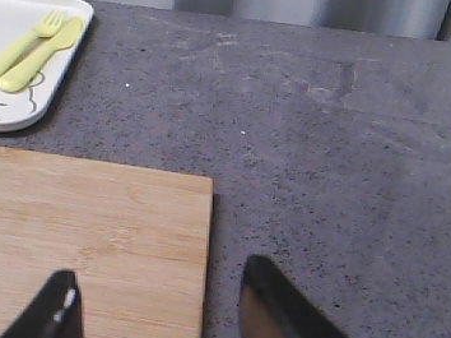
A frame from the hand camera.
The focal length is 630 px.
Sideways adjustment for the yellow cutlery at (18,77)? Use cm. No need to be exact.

Roughly 12 cm to the left for the yellow cutlery at (18,77).

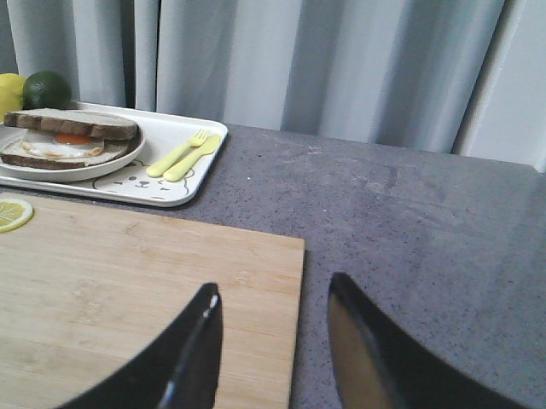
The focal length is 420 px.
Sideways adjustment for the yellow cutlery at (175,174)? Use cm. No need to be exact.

Roughly 13 cm to the left for the yellow cutlery at (175,174).

